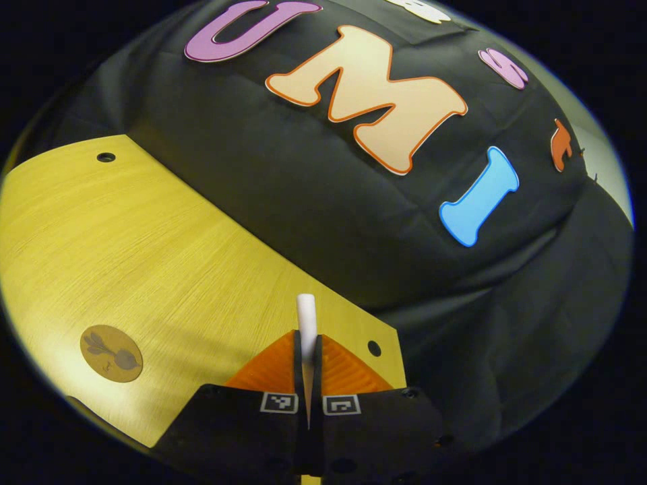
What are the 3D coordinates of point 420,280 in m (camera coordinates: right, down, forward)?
(0.261, 0.114, 0.532)

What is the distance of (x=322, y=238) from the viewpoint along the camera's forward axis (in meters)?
0.494

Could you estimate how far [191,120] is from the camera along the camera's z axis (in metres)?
0.346

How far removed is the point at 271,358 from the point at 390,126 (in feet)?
1.463

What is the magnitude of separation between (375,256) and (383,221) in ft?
0.341

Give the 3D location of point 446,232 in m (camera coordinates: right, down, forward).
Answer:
(0.293, -0.028, 0.455)

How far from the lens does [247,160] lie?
40.6 centimetres

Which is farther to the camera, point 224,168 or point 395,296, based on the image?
point 395,296

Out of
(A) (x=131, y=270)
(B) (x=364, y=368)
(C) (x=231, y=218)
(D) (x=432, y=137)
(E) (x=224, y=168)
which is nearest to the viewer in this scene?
(B) (x=364, y=368)

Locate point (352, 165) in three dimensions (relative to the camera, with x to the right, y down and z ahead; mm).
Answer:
(59, -174, 402)

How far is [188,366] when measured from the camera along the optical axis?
193mm

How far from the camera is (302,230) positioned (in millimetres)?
489

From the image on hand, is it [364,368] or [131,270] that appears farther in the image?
[131,270]

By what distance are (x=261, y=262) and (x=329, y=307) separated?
21.0 centimetres

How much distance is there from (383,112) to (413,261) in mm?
389

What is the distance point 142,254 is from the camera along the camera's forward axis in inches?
10.20

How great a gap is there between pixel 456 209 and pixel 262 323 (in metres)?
0.488

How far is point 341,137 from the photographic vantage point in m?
0.370

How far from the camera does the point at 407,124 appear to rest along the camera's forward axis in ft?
1.135

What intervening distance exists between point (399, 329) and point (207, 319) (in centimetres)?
60.1

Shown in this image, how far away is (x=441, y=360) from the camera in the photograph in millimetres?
532

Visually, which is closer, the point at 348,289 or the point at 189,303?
the point at 189,303

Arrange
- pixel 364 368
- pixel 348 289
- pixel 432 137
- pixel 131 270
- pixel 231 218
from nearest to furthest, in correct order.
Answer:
pixel 364 368
pixel 131 270
pixel 432 137
pixel 231 218
pixel 348 289
